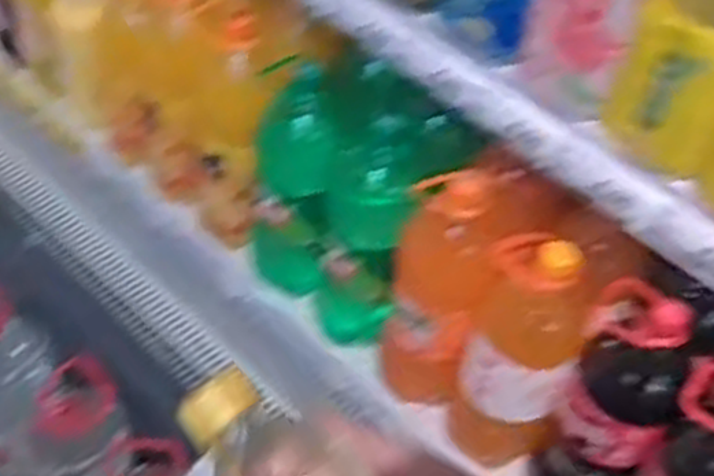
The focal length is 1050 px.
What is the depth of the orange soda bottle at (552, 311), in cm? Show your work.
Edge pixels: (552, 233), (490, 467)
True span ≈ 24.3 cm
Span in the image = √((552 − 490)² + (467 − 233)²) = 242 px
Depth = focal length × true span ÷ span in the image = 1050 × 24.3 ÷ 242 = 105.4 cm
